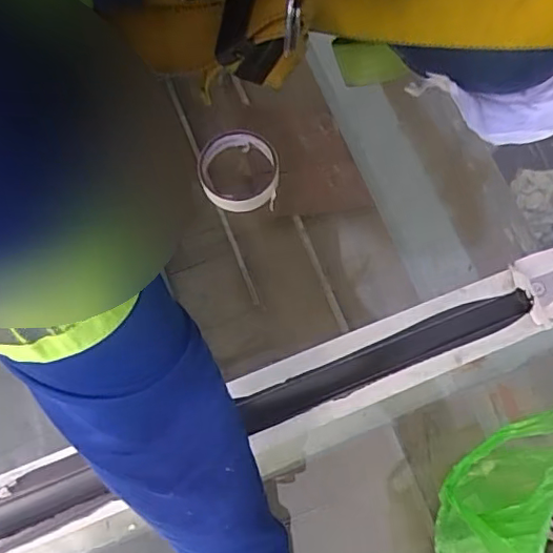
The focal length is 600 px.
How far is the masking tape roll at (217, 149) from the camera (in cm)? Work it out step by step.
Edge pixels: (196, 170), (279, 170)
True size ≈ 8.9 cm
Size in the image = 279 − 196 = 83 px
Depth = focal length × true size ÷ size in the image = 600 × 8.9 ÷ 83 = 64.3 cm
